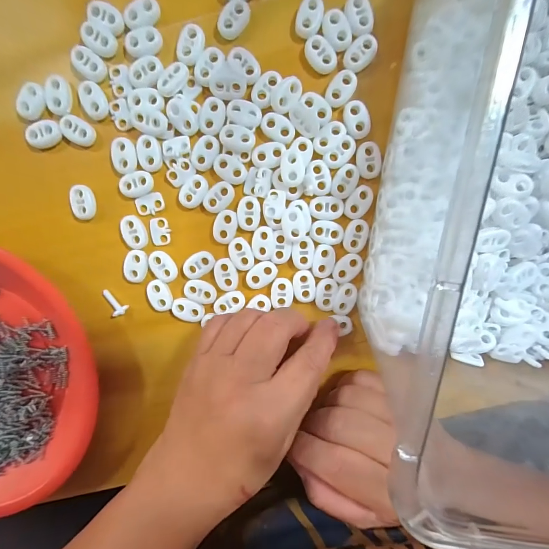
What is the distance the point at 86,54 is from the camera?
0.199m

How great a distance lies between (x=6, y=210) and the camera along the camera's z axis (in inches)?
8.71

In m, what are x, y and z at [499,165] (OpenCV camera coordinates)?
(0.131, -0.064, 0.188)

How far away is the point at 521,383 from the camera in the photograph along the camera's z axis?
214mm

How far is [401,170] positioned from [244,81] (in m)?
0.109

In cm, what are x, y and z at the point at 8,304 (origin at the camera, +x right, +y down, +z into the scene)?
(-18.4, 2.1, 22.3)

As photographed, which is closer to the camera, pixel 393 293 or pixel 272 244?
pixel 393 293

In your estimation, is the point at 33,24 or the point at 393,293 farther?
the point at 33,24

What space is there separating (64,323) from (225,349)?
0.125 m

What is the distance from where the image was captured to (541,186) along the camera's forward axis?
0.616 ft

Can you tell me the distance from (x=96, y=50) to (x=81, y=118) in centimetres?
4.0

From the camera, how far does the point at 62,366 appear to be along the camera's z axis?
228 mm

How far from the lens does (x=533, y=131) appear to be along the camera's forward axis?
19.1cm

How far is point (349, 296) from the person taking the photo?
0.185 m

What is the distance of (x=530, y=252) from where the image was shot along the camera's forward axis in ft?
0.652

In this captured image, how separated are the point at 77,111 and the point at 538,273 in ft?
1.013

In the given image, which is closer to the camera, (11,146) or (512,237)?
(512,237)

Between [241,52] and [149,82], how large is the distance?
0.195 ft

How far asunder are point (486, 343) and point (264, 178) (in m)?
0.175

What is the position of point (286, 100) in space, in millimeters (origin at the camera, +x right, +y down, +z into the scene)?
(7, -106, 198)

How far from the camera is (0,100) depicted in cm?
21.3
